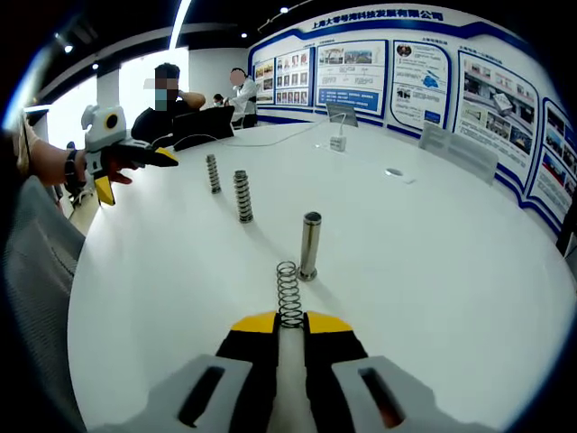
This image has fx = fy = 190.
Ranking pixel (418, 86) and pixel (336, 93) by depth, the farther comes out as pixel (336, 93).
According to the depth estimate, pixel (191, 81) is 3.00 m from the camera.
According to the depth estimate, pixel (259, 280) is 0.15 m from the camera.
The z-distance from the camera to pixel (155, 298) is 0.12 m.
